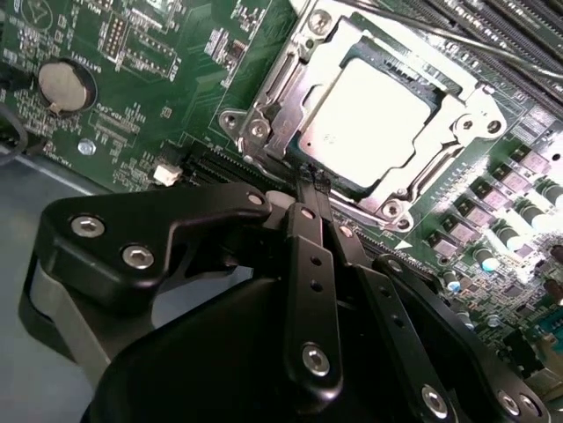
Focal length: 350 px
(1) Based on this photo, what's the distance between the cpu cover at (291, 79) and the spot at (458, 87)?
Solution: Roughly 2.6 in
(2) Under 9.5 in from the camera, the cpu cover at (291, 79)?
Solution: Yes
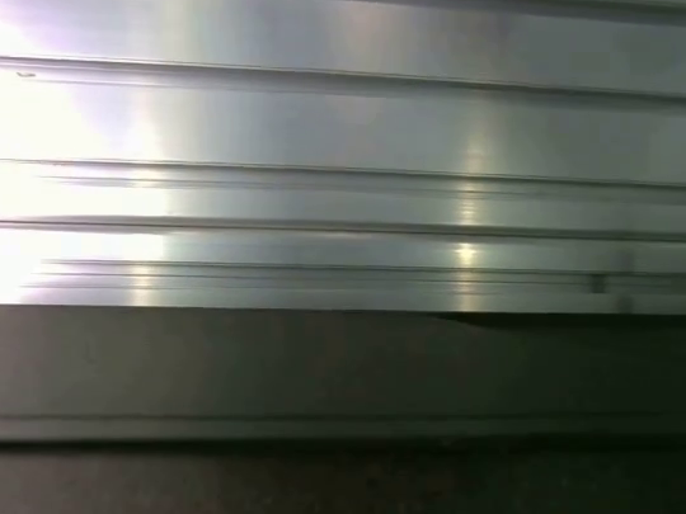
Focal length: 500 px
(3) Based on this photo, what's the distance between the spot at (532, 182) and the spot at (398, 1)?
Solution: Roughly 4.0 in
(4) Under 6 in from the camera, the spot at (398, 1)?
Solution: No
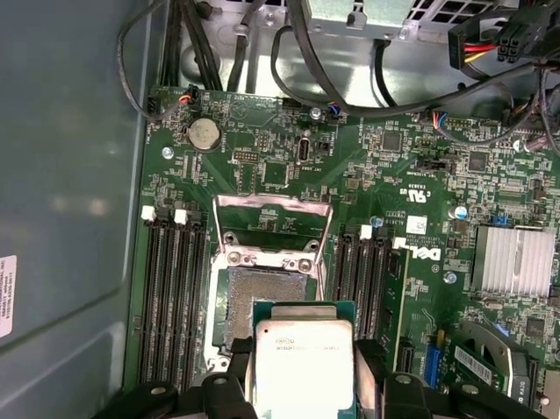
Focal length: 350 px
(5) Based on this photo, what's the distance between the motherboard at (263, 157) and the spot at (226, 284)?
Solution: Roughly 3.5 in
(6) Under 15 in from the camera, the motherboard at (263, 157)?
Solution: Yes
